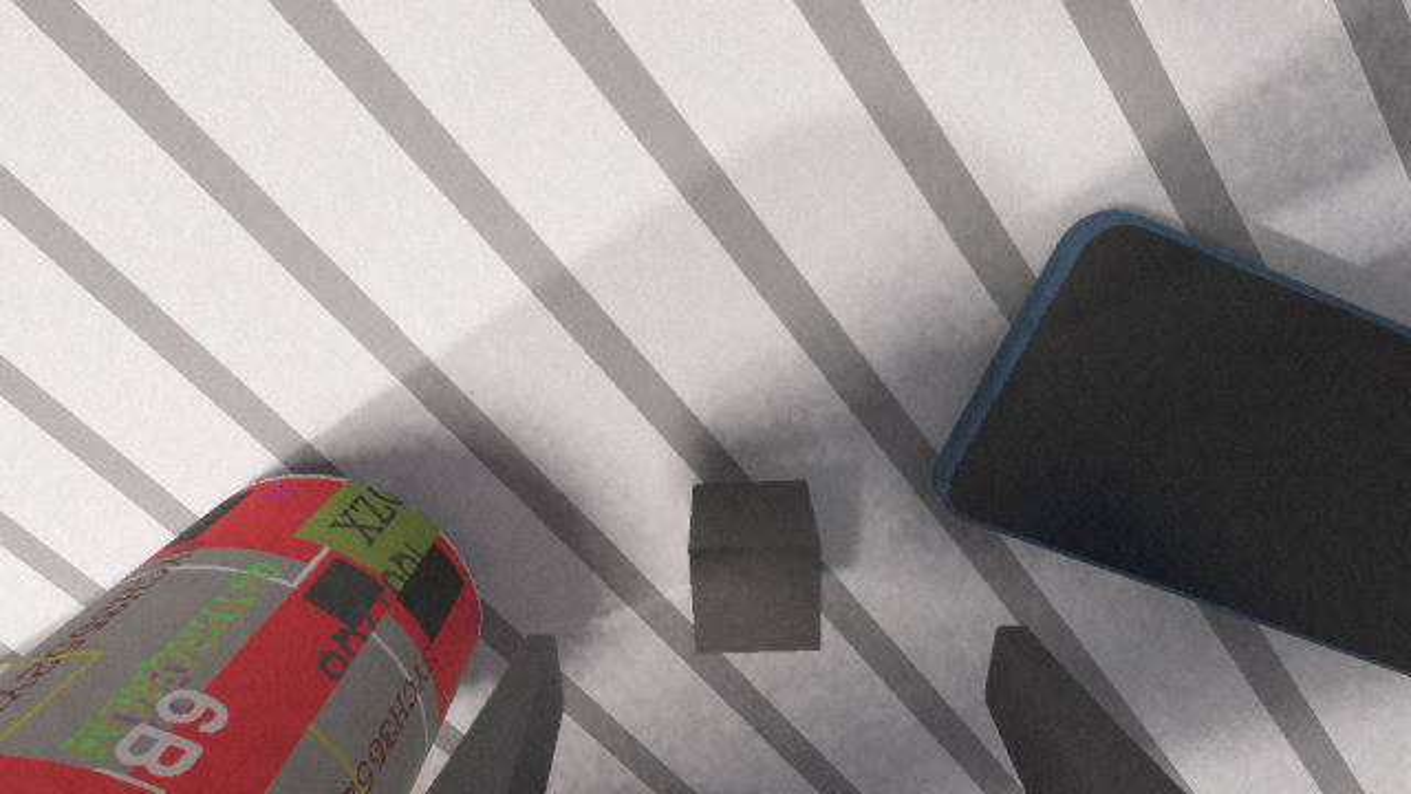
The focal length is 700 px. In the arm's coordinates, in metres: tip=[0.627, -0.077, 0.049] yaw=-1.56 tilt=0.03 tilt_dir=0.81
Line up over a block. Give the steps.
Block: pixel (755, 567)
Where the gripper would land: (764, 556)
Error right in the picture ≈ -0.002 m
Error up in the picture ≈ -0.003 m
Picture right, in the arm's axes = (cos(yaw), sin(yaw)) = (cos(-1.56), sin(-1.56)) = (0.011, -1.000)
Picture up, in the arm's axes = (-sin(yaw), cos(yaw)) = (1.000, 0.011)
Move = error right · picture right + error up · picture up = -0.002 · (0.011, -1.000) + (-0.003) · (1.000, 0.011) = (-0.003, 0.002) m
Goal = tip + move = (0.627, -0.077) + (-0.003, 0.002) = (0.624, -0.075) m
Distance to move = √((-0.003)² + 0.002²) = 0.004 m
Already lined up (within 0.02 m)? 0.004 < 0.02, so yes
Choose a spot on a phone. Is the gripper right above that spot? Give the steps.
Phone: pixel (1200, 435)
Where the gripper would land: (764, 556)
Error right in the picture ≈ 0.096 m
Error up in the picture ≈ 0.017 m
Picture right, in the arm's axes = (cos(yaw), sin(yaw)) = (cos(-1.56), sin(-1.56)) = (0.011, -1.000)
Picture up, in the arm's axes = (-sin(yaw), cos(yaw)) = (1.000, 0.011)
Move = error right · picture right + error up · picture up = 0.096 · (0.011, -1.000) + 0.017 · (1.000, 0.011) = (0.018, -0.096) m
Goal = tip + move = (0.627, -0.077) + (0.018, -0.096) = (0.645, -0.173) m
Distance to move = √(0.018² + (-0.096)²) = 0.098 m
Lined up (within 0.02 m)? 0.098 ≥ 0.02, so no
